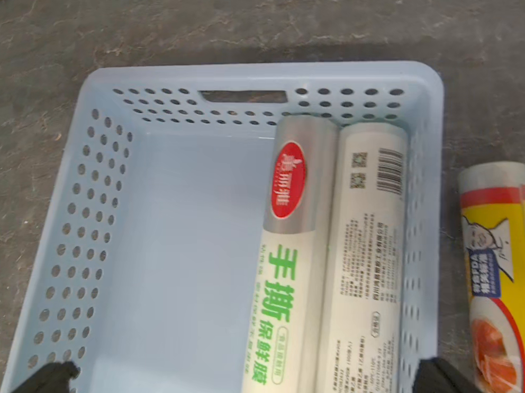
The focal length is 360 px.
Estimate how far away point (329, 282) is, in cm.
23.1
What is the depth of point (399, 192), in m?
0.236
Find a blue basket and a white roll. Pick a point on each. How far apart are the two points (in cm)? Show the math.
Blue basket: at (136, 306), depth ≈ 31.2 cm
White roll: at (359, 344), depth ≈ 21.5 cm
Difference in the image plane ≈ 16.3 cm
Depth difference = 31.2 − 21.5 = 9.7 cm
Distance = √(difference in the image plane² + depth difference²) = √(16.3² + 9.7²) = 19.0 cm
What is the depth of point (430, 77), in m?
0.207
